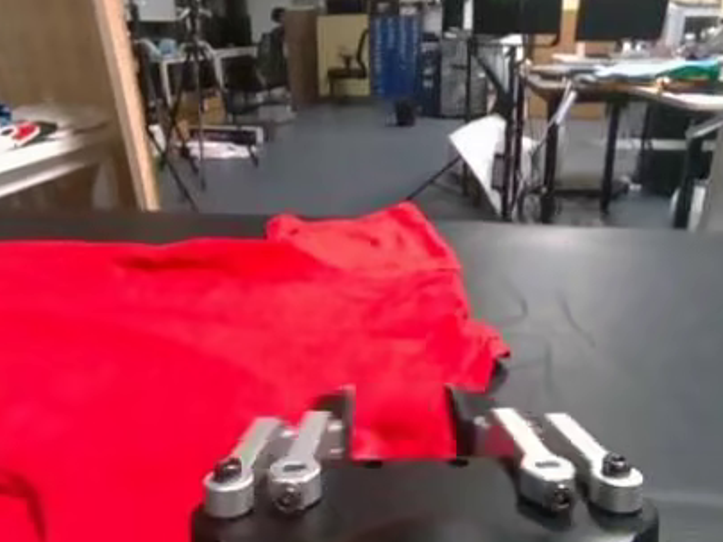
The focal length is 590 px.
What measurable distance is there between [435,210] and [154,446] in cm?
299.6

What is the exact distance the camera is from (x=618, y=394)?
0.304 metres

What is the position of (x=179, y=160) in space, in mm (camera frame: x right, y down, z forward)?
(-1328, -814, 4337)

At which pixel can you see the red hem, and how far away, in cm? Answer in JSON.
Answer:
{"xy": [101, 337], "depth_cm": 35.5}

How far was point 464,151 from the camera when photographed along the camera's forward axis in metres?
3.054

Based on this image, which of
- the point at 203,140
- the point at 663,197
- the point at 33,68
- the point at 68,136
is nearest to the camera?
the point at 68,136

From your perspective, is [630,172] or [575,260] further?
[630,172]

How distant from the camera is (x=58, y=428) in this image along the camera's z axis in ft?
0.903

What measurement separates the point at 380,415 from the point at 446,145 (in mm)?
4629

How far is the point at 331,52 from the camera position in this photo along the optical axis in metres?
6.998

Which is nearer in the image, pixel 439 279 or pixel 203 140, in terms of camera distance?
pixel 439 279

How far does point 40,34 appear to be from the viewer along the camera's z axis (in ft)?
4.567

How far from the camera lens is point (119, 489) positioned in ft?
0.782

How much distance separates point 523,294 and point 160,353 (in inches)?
9.61

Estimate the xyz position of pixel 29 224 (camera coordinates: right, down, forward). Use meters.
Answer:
(-0.334, -0.047, 0.597)

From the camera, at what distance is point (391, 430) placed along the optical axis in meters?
0.275

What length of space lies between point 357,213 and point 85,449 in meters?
2.971

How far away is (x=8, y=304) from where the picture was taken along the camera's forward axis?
40.3 centimetres
